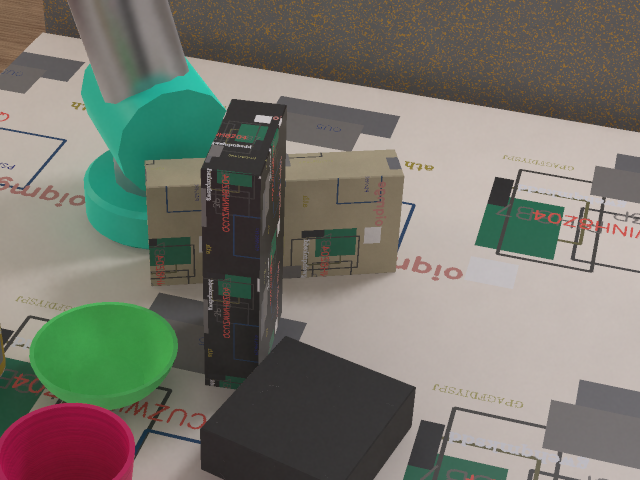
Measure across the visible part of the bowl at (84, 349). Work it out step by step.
Real size: about 9.8 cm
Edge pixels: (32, 341), (172, 365)
Size in pixels = sqrt((172 - 32)^2 + (365 - 341)^2) = 142 px
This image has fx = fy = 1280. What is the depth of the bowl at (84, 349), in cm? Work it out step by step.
Depth = focal length * real size / size in pixels = 1280 * 9.8 / 142 = 88.3 cm
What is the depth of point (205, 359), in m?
0.86
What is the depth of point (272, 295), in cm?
88.1
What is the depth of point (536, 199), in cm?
107.7
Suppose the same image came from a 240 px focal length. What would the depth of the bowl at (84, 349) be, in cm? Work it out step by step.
Depth = focal length * real size / size in pixels = 240 * 9.8 / 142 = 16.6 cm
